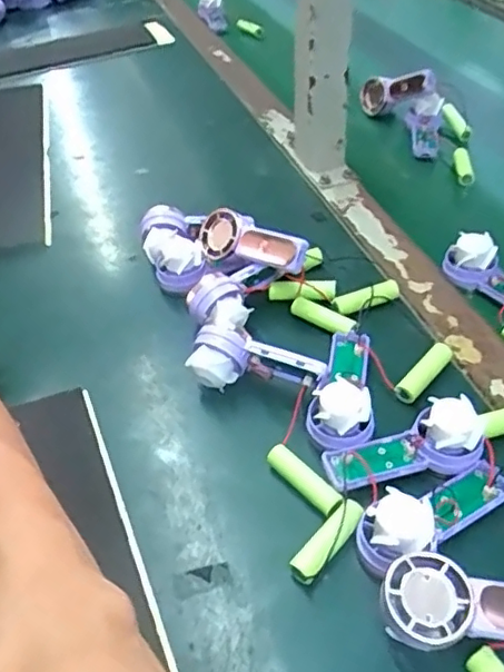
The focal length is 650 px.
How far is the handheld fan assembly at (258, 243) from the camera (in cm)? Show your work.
Edge pixels: (199, 229), (301, 271)
True size ≈ 8.3 cm
Size in pixels = √((301 - 199)² + (271 - 229)²) = 110 px
Depth = focal length · true size / size in pixels = 650 · 8.3 / 110 = 49.0 cm
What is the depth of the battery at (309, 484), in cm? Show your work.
Edge pixels: (270, 450), (335, 508)
True size ≈ 5.0 cm
Size in pixels = √((335 - 270)² + (508 - 450)²) = 87 px
Depth = focal length · true size / size in pixels = 650 · 5.0 / 87 = 37.4 cm
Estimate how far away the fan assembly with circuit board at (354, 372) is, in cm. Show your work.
Edge pixels: (334, 334), (340, 449)
True size ≈ 7.3 cm
Size in pixels = √((340 - 334)² + (449 - 334)²) = 115 px
Depth = focal length · true size / size in pixels = 650 · 7.3 / 115 = 41.3 cm
